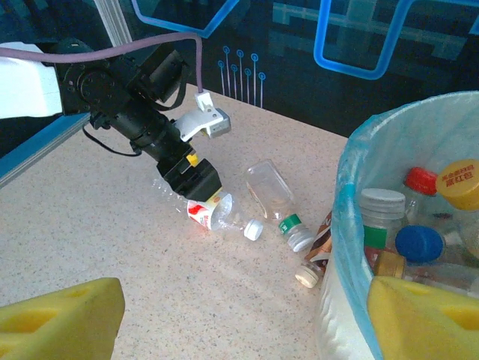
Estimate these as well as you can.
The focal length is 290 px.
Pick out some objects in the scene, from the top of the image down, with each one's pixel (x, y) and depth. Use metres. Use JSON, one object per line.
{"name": "white trash bin", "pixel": [432, 133], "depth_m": 0.264}
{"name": "red bottle cap", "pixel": [420, 180], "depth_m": 0.284}
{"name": "clear plastic bottle", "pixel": [264, 182], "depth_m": 0.506}
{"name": "yellow bottle cap", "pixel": [458, 183], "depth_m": 0.183}
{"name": "clear plastic bottle", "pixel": [419, 184], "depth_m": 0.285}
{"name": "clear plastic bottle", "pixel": [382, 210], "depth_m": 0.254}
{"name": "blue bottle cap", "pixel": [416, 244], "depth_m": 0.239}
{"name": "clear plastic bottle", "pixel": [418, 244], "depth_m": 0.238}
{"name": "yellow bottle cap", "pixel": [388, 263], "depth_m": 0.228}
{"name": "clear plastic bottle", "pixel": [313, 268], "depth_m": 0.430}
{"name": "clear plastic bottle", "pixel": [456, 278], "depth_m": 0.210}

